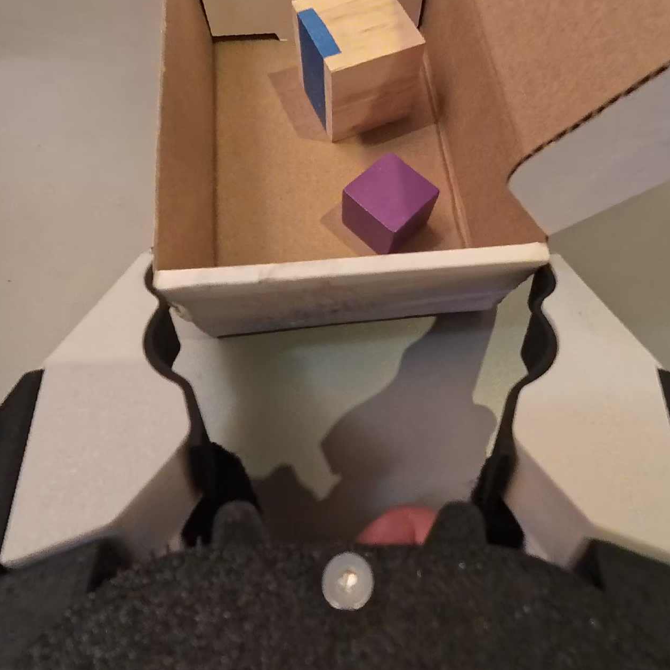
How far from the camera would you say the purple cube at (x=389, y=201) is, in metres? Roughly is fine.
approx. 0.15 metres
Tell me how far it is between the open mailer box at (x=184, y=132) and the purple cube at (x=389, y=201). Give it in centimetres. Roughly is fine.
approx. 7 centimetres
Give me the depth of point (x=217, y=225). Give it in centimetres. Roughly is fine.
approx. 17 centimetres
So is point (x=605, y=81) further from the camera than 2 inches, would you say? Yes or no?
yes
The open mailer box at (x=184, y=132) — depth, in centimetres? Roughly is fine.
approx. 14 centimetres
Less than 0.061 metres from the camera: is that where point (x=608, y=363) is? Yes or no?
no
